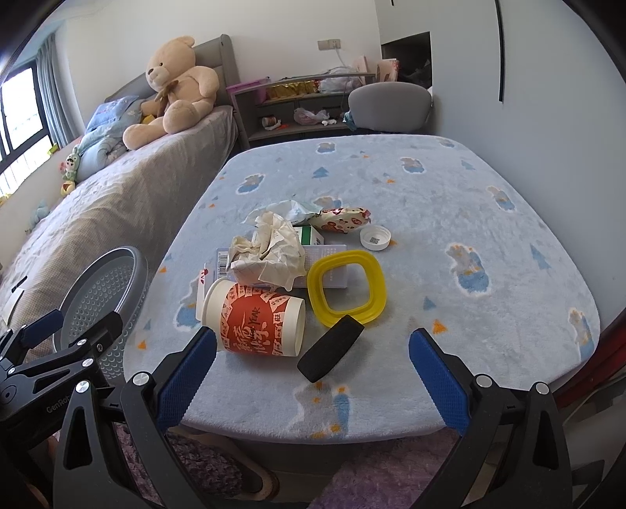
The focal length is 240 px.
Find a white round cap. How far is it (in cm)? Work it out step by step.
Position in the image: (375, 238)
Endpoints: (359, 238), (391, 238)
Size in the image = 391 - 359 = 32 px
Physical size ≈ 4.2 cm
Distance = focal length × physical size / size in the image = 240 × 4.2 / 32 = 31.5 cm
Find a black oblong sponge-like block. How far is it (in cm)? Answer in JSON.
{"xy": [331, 349], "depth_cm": 18.2}
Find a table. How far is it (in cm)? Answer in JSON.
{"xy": [489, 219], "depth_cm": 31.1}
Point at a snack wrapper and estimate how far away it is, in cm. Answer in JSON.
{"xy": [340, 221], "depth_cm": 29.4}
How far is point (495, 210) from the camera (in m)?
0.326
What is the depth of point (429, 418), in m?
0.154
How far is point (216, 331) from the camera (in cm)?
18.4
